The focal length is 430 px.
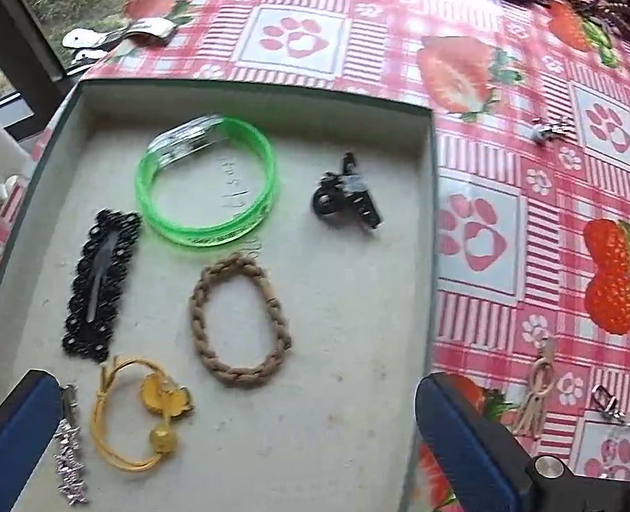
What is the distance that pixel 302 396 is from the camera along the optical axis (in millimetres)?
198

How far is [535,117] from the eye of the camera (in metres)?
0.270

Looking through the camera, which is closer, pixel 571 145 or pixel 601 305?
pixel 601 305

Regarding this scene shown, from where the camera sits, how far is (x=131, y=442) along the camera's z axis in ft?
0.597

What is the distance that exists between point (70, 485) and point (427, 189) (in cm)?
24.0

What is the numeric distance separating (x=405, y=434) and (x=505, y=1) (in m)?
0.365

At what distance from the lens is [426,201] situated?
0.219 metres

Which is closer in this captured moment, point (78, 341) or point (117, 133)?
point (78, 341)

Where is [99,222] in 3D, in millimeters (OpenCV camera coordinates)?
(-117, -19, 213)

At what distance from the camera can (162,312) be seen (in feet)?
0.677

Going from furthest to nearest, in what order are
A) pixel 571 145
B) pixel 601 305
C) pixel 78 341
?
1. pixel 571 145
2. pixel 601 305
3. pixel 78 341

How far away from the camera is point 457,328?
218 mm

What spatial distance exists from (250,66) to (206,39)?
4.8 cm

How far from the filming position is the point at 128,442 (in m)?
0.182

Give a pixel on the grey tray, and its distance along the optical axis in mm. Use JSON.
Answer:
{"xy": [434, 221], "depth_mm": 200}

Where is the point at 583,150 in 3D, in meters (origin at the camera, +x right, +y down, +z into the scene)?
(0.200, -0.074, 0.264)

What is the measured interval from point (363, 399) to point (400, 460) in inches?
1.40

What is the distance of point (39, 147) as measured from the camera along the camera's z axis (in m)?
0.233

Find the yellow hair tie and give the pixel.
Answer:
(139, 423)
